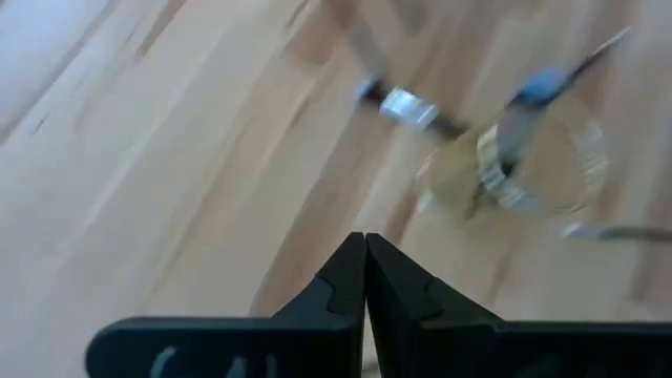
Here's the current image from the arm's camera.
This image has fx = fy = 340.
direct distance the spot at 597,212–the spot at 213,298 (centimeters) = 35.6
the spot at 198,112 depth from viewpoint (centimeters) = 28.2
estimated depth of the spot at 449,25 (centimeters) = 33.7
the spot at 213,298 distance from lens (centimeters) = 25.8
